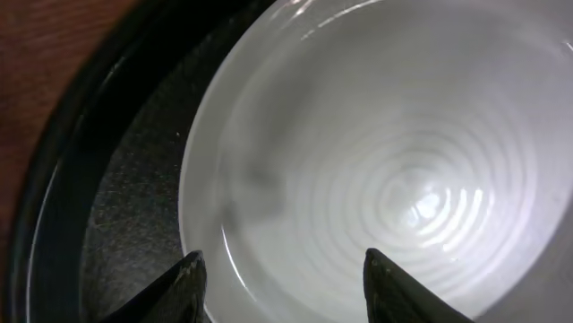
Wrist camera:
Camera-to-spot at (219, 194) range?
Options: 6.0 centimetres | 12.1 centimetres
12.1 centimetres

Camera-to-spot at (122, 214) range?
Options: 17.6 centimetres | 24.9 centimetres | 12.4 centimetres
12.4 centimetres

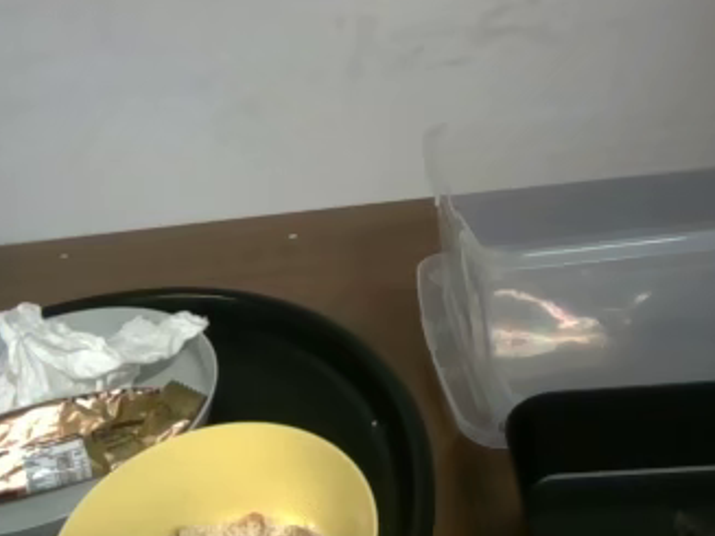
Camera-to-spot at (25, 9) range?
Options: 32.0 centimetres | 54.3 centimetres
54.3 centimetres

Camera-to-spot at (5, 237) range?
Options: 33.5 centimetres | 17.7 centimetres | 63.3 centimetres | 9.3 centimetres
63.3 centimetres

